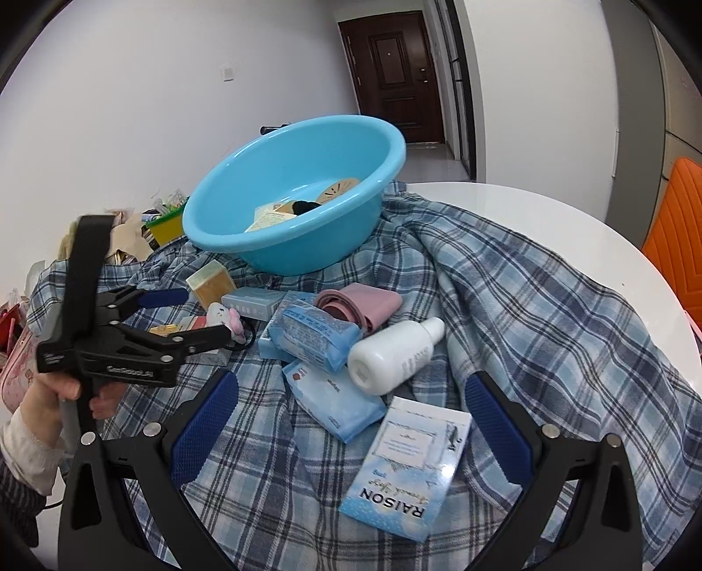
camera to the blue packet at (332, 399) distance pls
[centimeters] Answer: Roughly 18.9 centimeters.
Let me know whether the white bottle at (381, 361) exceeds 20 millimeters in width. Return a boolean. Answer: True
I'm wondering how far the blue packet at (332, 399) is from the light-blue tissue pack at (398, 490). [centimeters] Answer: Roughly 8.4 centimeters.
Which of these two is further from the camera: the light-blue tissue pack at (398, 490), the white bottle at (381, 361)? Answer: The white bottle.
